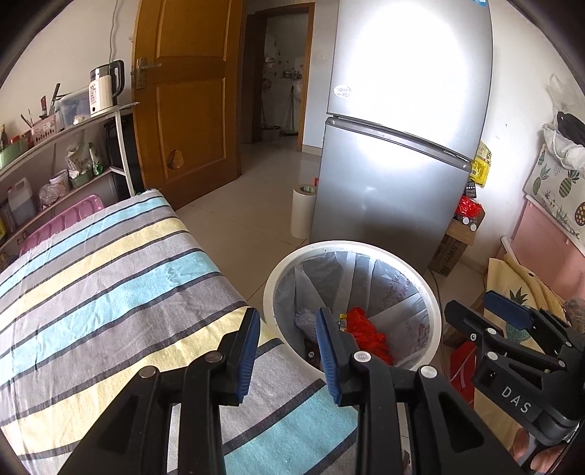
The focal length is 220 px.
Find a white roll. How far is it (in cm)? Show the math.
Position in the image: (304, 212)
Edge pixels: (298, 238), (305, 184)
Span in pixels = √((305 - 298)² + (238 - 184)²) = 54 px
Real span ≈ 26.9 cm
Distance = focal length · real span / span in pixels = 220 · 26.9 / 54 = 109.6 cm
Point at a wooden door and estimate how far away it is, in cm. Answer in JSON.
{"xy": [190, 102], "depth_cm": 98.3}
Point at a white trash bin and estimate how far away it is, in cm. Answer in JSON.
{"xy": [271, 292], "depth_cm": 27.1}
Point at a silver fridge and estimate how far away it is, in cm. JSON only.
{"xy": [395, 146], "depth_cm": 53.2}
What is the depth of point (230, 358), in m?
0.076
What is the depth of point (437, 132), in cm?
44.6
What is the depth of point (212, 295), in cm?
20.7
